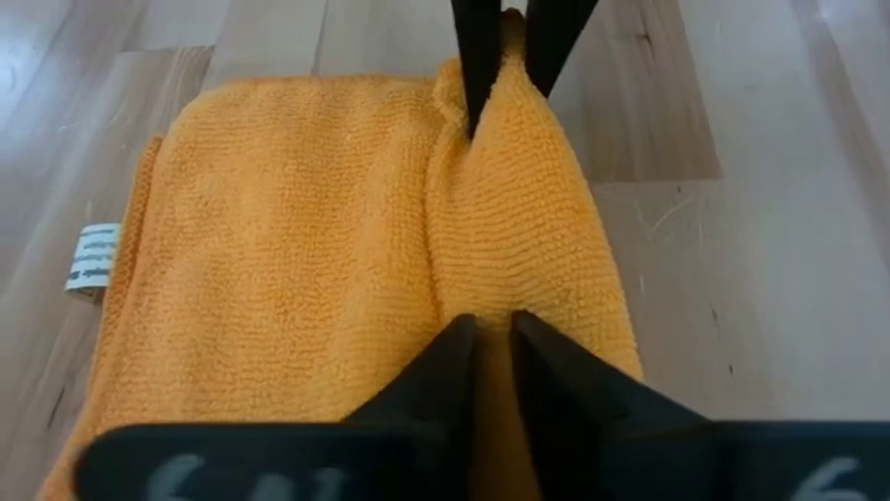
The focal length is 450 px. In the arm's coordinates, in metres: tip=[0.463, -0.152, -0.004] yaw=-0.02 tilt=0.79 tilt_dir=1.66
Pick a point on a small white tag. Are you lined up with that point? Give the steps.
Small white tag: at (95, 260)
Going straight down, the gripper lands at: (490, 333)
Offset right in the image ~ -0.108 m
Offset up in the image ~ 0.022 m
Image right, in the arm's axes = (cos(yaw), sin(yaw)) = (cos(-0.02), sin(-0.02)) = (1.000, -0.020)
Image up, in the arm's axes = (-sin(yaw), cos(yaw)) = (0.020, 1.000)
Move = offset right * image right + offset up * image up = -0.108 * (1.000, -0.020) + 0.022 * (0.020, 1.000) = (-0.108, 0.024) m
Target = tip + move = (0.463, -0.152) + (-0.108, 0.024) = (0.355, -0.128) m
Length of the move = sqrt((-0.108)**2 + 0.024**2) = 0.111 m
Lined up (within 0.02 m)? 0.111 >= 0.02, so no
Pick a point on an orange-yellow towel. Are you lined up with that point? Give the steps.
Orange-yellow towel: at (308, 238)
Going straight down, the gripper lands at: (490, 333)
Offset right in the image ~ -0.047 m
Offset up in the image ~ 0.025 m
Image right, in the arm's axes = (cos(yaw), sin(yaw)) = (cos(-0.02), sin(-0.02)) = (1.000, -0.020)
Image up, in the arm's axes = (-sin(yaw), cos(yaw)) = (0.020, 1.000)
Move = offset right * image right + offset up * image up = -0.047 * (1.000, -0.020) + 0.025 * (0.020, 1.000) = (-0.046, 0.026) m
Target = tip + move = (0.463, -0.152) + (-0.046, 0.026) = (0.417, -0.126) m
Length of the move = sqrt((-0.046)**2 + 0.026**2) = 0.053 m
Lined up (within 0.02 m)? 0.053 >= 0.02, so no
